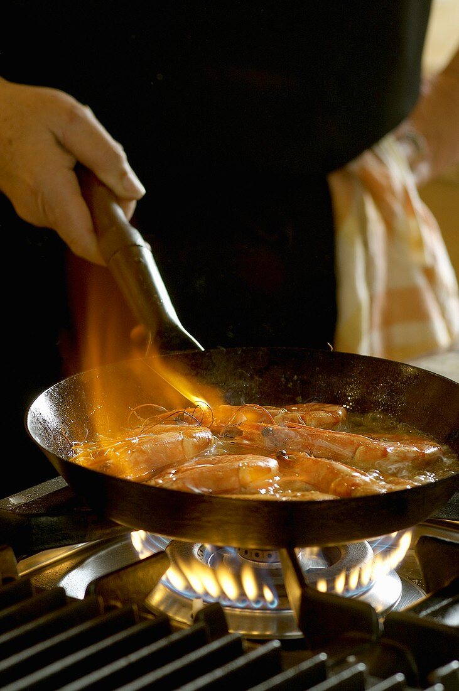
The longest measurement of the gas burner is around 5.8 inches.
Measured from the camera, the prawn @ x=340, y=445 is 28.4 inches away.
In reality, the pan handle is 1.1 inches wide.
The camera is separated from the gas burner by 24.3 inches.
